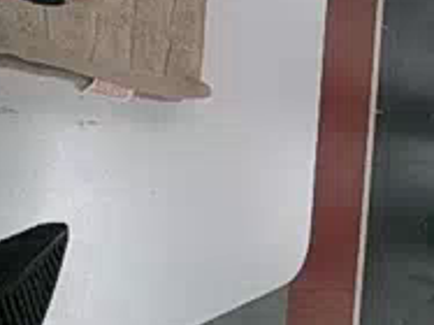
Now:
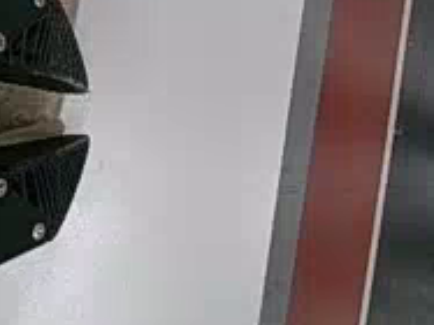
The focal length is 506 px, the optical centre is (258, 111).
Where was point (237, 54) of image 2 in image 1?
[287, 27]
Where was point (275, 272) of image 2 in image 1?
hidden
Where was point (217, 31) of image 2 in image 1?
[274, 10]
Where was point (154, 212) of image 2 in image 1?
[244, 140]
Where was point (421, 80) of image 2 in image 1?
[397, 61]
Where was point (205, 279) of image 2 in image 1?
[275, 194]
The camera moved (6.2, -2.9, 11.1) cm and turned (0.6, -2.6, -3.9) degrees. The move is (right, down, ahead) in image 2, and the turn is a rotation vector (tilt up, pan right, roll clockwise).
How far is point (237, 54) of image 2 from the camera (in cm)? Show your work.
Match in image 1: (287, 27)
Lens distortion: small
Without the rotation = (287, 27) rotated by (-0.6, 2.6, 3.9) degrees = (316, 35)
Disparity in x = 316 - 237 = 79 px
Pixels from centre = 316 - 258 = 58 px
Depth = (focal length * move right - pixels from centre * move ahead) / disparity = (506 * 6.2 - 58 * 11.1) / 79 = (3137.2 - 643.8) / 79 = 2493.4 / 79 = 31.6 cm
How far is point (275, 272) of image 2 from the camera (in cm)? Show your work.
Match in image 1: hidden, so can't triangulate
Depth ≈ 198.3 cm
